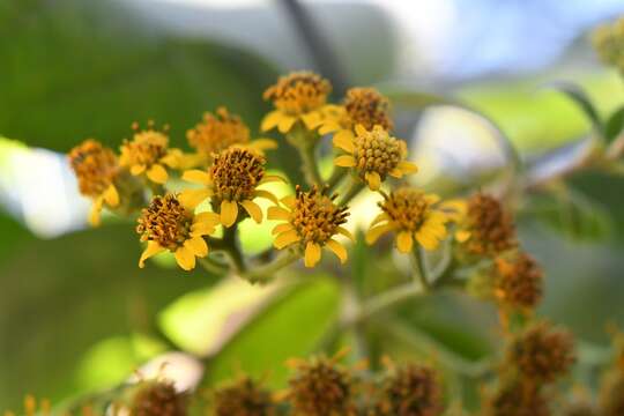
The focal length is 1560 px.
**Question:** If I'm looking through this camera, how far away is the green leaf seen at x=280, y=333?
**Answer:** 28.3 cm

**Question:** If I'm looking through this camera, how far away is the brown flower center seen at x=298, y=93?
**Answer:** 21.6 cm

**Question:** If I'm looking through this camera, how far away is the stem seen at x=272, y=267?
**Answer:** 20.7 cm

**Question:** If I'm looking through this camera, how far away is point x=214, y=44?
**Answer:** 26.5 cm

**Question:** If I'm looking through this camera, how far away is point x=38, y=59?
**Answer:** 25.0 cm

**Question:** If I'm looking through this camera, how far away is point x=544, y=109?
**Answer:** 36.3 cm

**Question:** How much distance separates the camera from point x=8, y=229?
**Answer:** 28.7 cm

**Question:** Please determine how far apart point x=544, y=109 and the green leaf seen at x=280, y=333 are.
**Answer:** 11.0 cm

